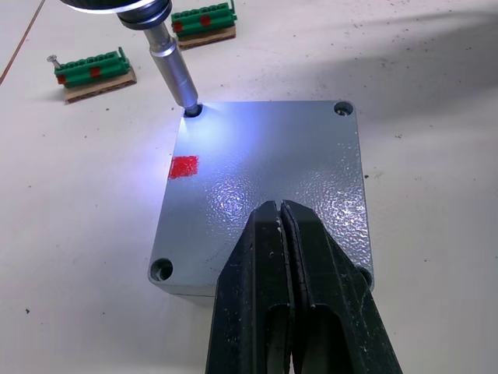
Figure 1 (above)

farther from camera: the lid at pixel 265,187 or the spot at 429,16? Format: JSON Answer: {"answer": "spot at 429,16"}
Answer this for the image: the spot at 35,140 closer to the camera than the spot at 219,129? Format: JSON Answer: {"answer": false}
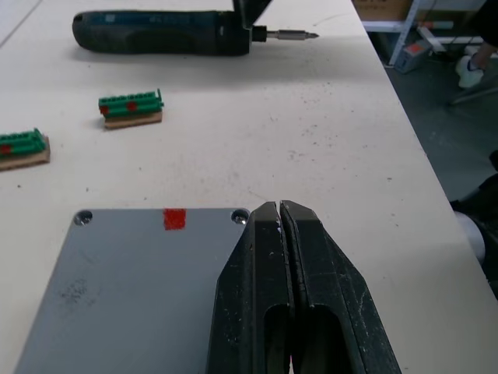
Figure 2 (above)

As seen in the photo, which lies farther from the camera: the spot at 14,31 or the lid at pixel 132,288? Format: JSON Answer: {"answer": "spot at 14,31"}
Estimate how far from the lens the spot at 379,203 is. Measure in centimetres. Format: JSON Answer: {"answer_cm": 20.5}
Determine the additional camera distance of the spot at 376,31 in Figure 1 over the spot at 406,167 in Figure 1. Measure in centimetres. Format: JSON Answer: {"answer_cm": 5.4}
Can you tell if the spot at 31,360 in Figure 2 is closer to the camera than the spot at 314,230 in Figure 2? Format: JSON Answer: {"answer": false}
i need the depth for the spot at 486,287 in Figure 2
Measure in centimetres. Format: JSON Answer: {"answer_cm": 17.4}
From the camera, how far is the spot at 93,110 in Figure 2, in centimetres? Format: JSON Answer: {"answer_cm": 25.0}
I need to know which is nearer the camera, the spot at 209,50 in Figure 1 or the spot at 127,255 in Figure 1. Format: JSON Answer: {"answer": "spot at 127,255 in Figure 1"}
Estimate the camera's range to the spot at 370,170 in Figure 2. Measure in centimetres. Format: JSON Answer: {"answer_cm": 22.3}
